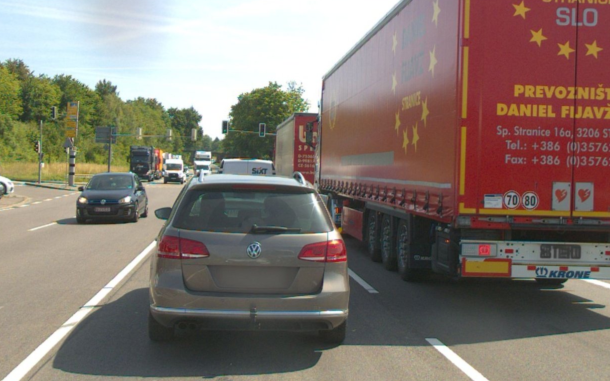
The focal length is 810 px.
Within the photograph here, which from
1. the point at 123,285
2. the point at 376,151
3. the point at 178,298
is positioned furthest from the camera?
the point at 376,151

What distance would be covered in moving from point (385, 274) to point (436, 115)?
356 centimetres

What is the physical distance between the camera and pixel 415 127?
439 inches

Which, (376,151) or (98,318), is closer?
(98,318)

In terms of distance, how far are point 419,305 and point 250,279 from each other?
3626 mm

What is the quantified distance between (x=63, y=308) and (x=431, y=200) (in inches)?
179

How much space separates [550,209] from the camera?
896cm

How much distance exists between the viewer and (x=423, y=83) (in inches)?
422

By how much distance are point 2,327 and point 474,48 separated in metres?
5.63

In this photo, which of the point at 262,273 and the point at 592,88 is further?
the point at 592,88

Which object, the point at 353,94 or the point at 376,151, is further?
the point at 353,94

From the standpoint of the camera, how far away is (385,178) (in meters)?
13.2

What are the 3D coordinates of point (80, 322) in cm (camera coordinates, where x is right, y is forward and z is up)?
(-223, 799, -125)

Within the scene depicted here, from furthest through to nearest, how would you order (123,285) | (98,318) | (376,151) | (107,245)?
(107,245) → (376,151) → (123,285) → (98,318)

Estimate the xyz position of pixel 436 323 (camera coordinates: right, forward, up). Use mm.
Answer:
(1351, 8479, -1310)

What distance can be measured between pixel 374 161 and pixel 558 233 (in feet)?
12.9

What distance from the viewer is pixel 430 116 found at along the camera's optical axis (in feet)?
33.6

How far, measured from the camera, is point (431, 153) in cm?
968

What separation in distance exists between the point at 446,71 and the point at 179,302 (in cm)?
471

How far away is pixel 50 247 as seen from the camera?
1577 cm

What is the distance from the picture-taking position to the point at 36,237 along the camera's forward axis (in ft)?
60.4

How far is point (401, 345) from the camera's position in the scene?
23.2 feet

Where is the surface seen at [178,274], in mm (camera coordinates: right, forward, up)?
(-993, 6344, -628)
